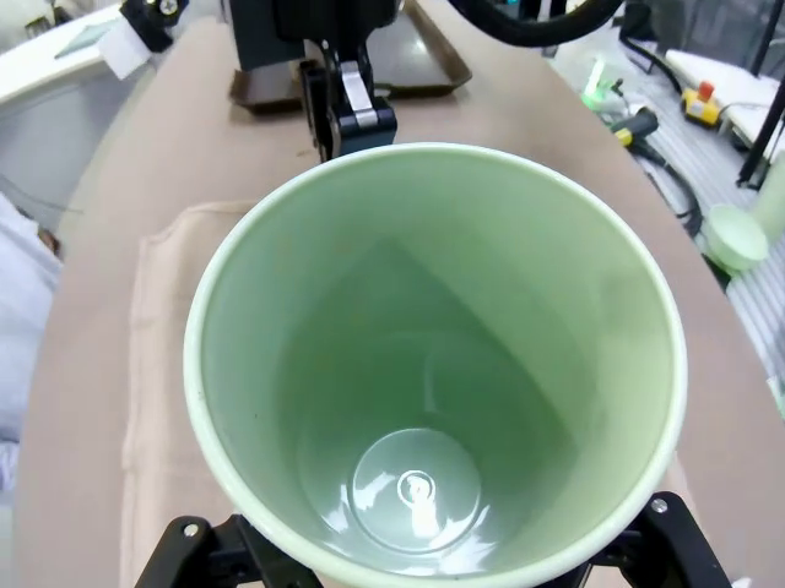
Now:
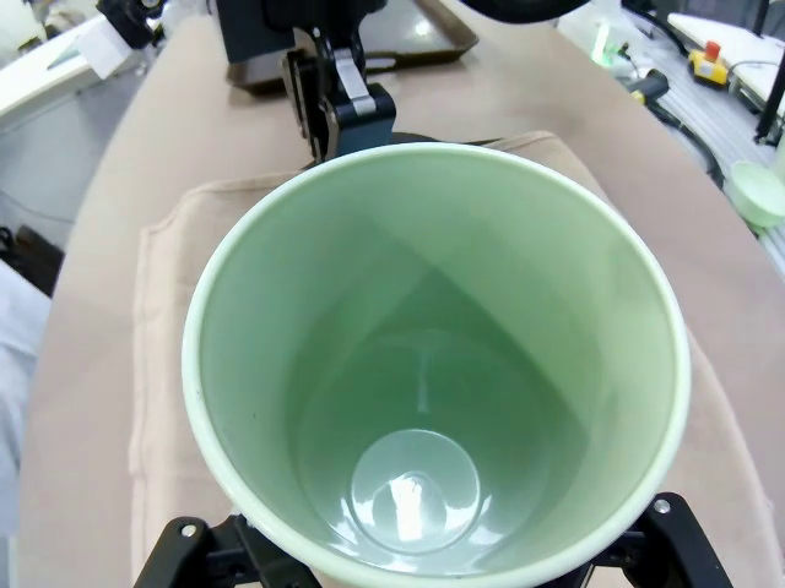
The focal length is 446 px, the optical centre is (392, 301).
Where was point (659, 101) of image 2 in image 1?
[647, 138]
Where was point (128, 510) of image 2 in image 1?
[119, 500]
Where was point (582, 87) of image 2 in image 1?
[567, 129]
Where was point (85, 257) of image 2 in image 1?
[85, 259]
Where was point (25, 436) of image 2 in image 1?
[23, 426]
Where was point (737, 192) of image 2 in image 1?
[714, 235]
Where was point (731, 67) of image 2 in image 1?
[723, 108]
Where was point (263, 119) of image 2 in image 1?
[261, 140]
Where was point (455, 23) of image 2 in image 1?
[452, 57]
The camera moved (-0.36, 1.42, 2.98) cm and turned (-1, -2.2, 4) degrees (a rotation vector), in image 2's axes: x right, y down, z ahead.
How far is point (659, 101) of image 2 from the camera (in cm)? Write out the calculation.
Match in image 1: (647, 138)
Lens distortion: too large to triangulate
Estimated depth ≈ 67.9 cm
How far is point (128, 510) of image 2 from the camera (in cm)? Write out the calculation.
Match in image 1: (119, 500)
Lens distortion: too large to triangulate
Estimated depth ≈ 20.6 cm
